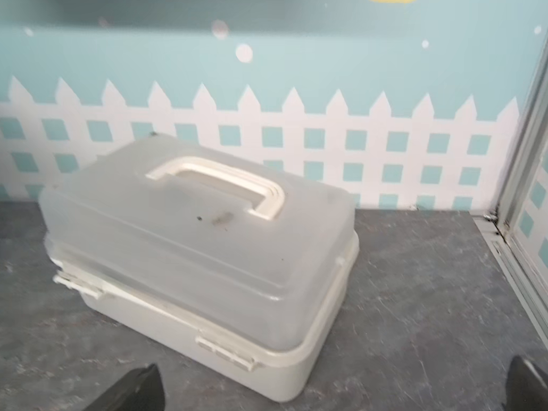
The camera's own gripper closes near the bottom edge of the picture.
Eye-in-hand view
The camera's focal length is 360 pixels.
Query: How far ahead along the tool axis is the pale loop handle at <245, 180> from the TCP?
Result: Around 25.2 cm to go.
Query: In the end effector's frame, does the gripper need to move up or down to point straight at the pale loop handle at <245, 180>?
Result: The gripper should go down.
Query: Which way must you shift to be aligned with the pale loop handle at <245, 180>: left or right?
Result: Left.
